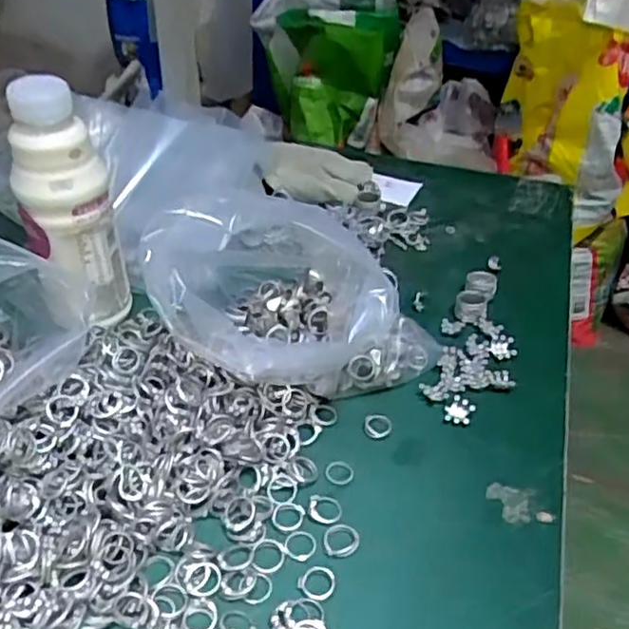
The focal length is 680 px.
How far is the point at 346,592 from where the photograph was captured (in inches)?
15.68

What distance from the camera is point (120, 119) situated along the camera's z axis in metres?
0.69

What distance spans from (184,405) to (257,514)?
9.1cm

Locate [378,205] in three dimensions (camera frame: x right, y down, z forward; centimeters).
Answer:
(7.0, -11.6, 74.8)

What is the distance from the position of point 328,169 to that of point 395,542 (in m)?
0.45

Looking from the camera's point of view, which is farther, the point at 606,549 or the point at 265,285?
the point at 606,549

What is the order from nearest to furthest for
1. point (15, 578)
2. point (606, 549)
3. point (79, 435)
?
1. point (15, 578)
2. point (79, 435)
3. point (606, 549)

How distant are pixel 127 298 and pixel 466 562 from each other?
0.35 metres

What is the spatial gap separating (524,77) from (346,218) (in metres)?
1.00

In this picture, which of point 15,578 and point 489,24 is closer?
point 15,578

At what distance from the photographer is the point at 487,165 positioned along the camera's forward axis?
5.822ft

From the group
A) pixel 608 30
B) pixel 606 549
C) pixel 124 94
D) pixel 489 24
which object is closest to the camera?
pixel 124 94

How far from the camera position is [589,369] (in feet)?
5.53

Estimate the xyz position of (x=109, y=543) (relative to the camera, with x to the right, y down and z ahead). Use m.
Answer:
(-0.123, 0.138, 0.402)

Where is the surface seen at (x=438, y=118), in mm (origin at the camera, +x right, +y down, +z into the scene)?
(313, -489, 1750)

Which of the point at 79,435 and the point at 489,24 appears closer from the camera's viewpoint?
the point at 79,435

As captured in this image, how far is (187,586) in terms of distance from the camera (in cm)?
39.9

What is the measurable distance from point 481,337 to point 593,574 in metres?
0.87

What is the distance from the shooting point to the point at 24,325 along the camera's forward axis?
548 millimetres

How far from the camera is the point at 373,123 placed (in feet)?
5.72

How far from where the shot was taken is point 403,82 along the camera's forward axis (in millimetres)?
1585

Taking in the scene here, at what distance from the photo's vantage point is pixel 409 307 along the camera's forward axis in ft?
2.03

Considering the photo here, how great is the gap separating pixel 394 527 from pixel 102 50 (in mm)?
2349
